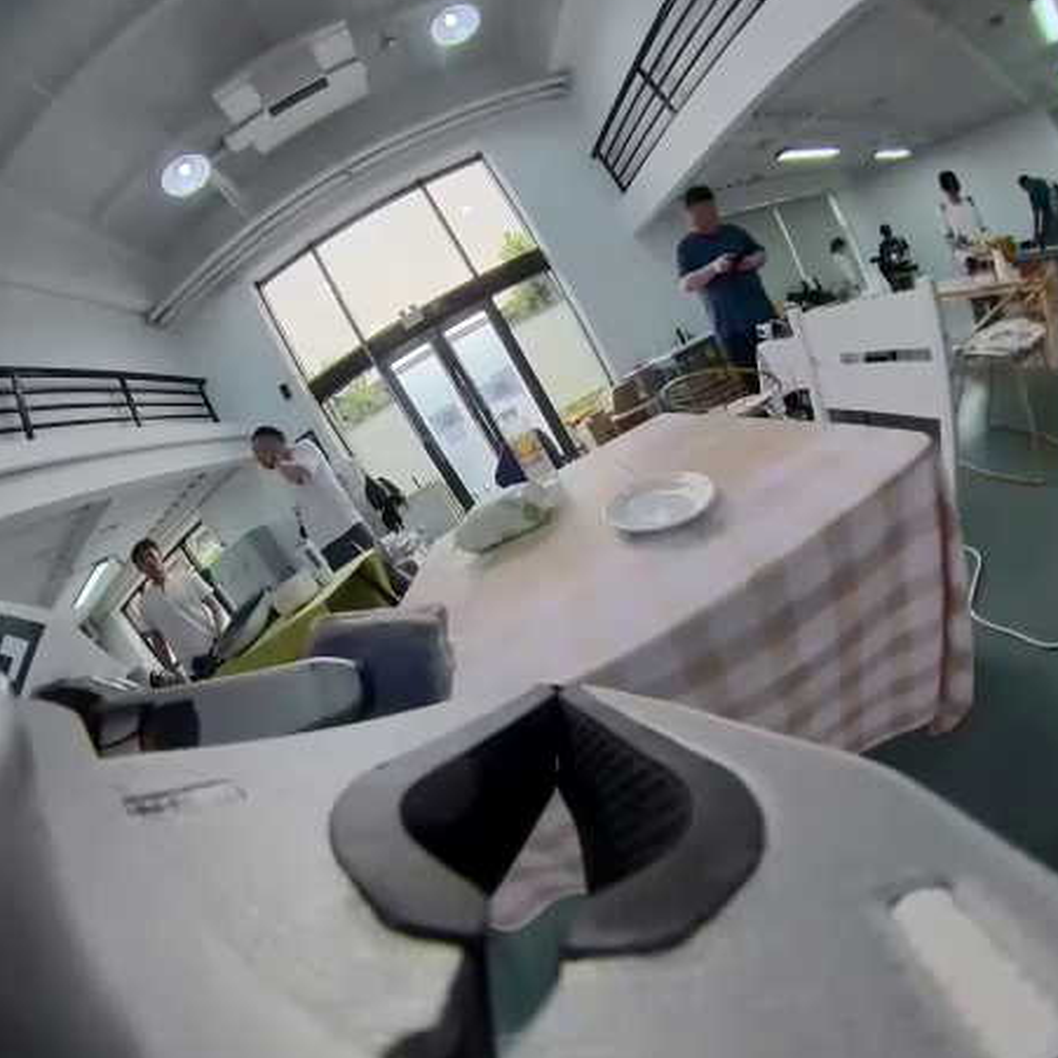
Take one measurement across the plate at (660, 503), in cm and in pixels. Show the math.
Real size: about 13.3 cm
Opposite edges: (609, 520), (713, 486)
Size in pixels = sqrt((713 - 609)^2 + (520 - 486)^2) = 109 px
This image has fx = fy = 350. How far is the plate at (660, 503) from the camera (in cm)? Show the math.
Distance = focal length * real size / size in pixels = 350 * 13.3 / 109 = 42.7 cm
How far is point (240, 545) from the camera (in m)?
3.338
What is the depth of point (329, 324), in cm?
370.7
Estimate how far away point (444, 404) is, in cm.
412.0
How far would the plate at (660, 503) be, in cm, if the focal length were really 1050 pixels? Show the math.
Distance = focal length * real size / size in pixels = 1050 * 13.3 / 109 = 128.1 cm
